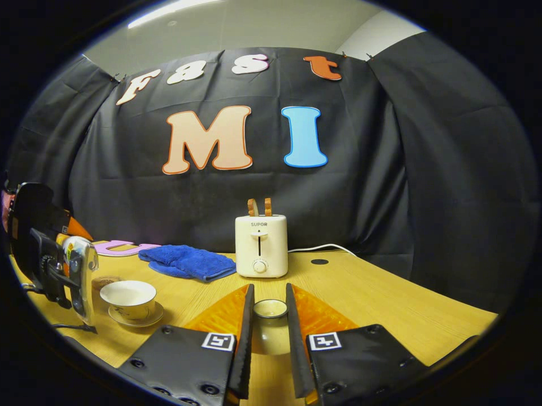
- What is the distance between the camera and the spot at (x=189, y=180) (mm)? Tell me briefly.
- About 699 millimeters.
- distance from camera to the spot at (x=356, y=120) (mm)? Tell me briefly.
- 651 millimeters from the camera.
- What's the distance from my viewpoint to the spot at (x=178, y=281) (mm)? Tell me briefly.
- Looks like 385 millimeters.
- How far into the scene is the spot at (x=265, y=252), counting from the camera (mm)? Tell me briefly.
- 423 millimeters.
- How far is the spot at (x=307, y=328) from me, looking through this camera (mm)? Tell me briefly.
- Roughly 78 millimeters.
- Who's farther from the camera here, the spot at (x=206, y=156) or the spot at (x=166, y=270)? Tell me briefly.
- The spot at (x=206, y=156), by depth.
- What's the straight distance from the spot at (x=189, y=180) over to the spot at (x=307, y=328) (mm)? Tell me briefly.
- Around 742 millimeters.
